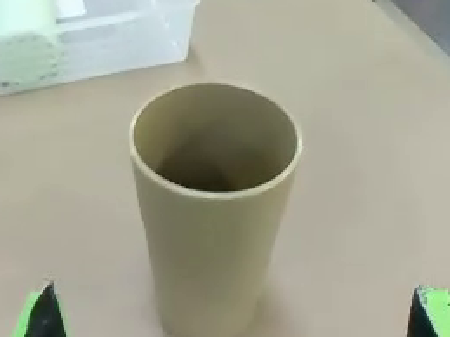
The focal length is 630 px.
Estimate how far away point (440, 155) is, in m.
0.540
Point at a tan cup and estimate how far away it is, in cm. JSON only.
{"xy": [214, 146], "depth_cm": 36.6}
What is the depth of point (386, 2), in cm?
243.3
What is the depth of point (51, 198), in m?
0.481
